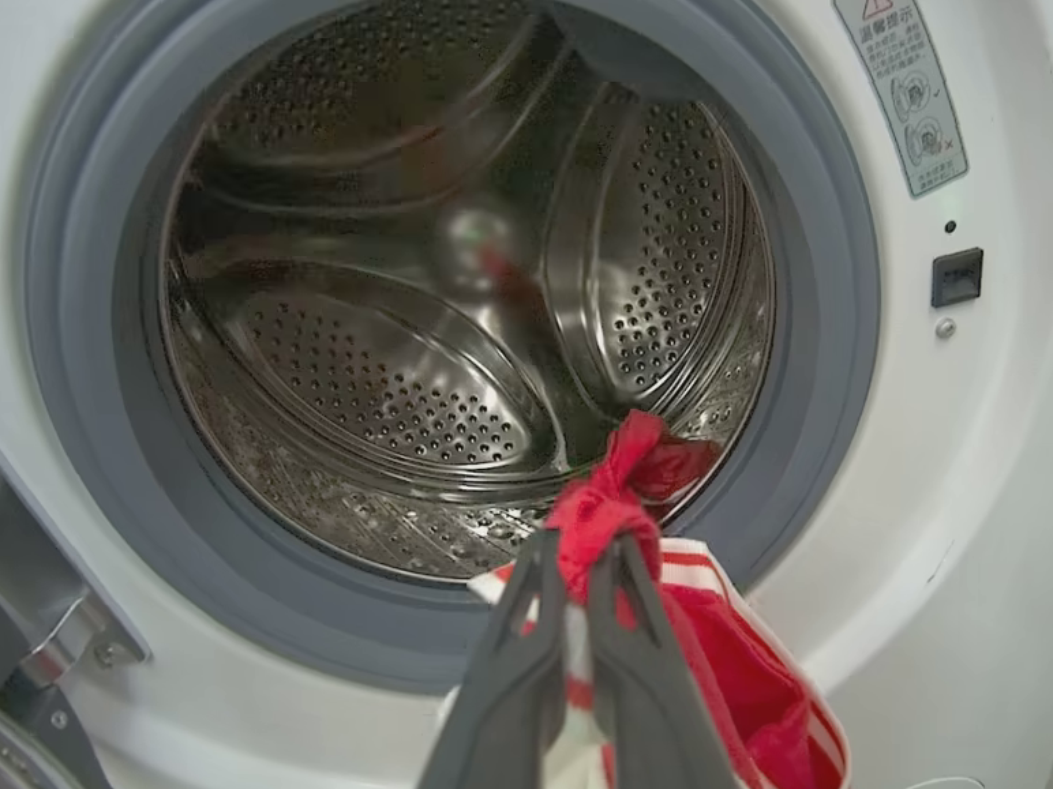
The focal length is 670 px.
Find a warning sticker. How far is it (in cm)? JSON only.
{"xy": [873, 3], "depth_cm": 21.4}
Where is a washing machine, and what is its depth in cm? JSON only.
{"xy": [248, 235], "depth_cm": 47.3}
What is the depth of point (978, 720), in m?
0.383
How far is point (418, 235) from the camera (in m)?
0.487
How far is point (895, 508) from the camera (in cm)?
31.8
